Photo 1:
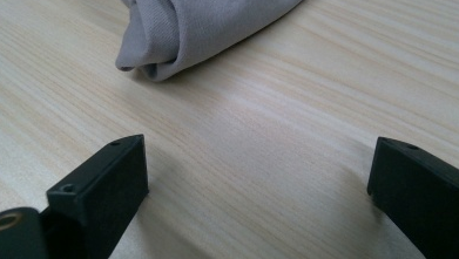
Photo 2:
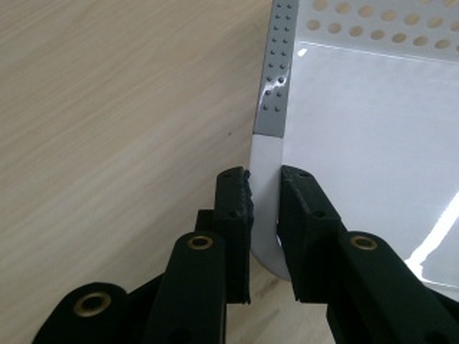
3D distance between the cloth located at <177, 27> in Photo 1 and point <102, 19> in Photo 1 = 0.08 meters
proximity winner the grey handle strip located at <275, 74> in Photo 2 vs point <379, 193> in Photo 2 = The grey handle strip located at <275, 74> in Photo 2
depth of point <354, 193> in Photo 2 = 0.18 meters
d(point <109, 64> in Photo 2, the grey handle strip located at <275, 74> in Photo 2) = 0.13 meters
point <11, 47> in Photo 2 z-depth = 0.21 meters
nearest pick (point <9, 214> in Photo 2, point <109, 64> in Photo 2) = Point <9, 214> in Photo 2
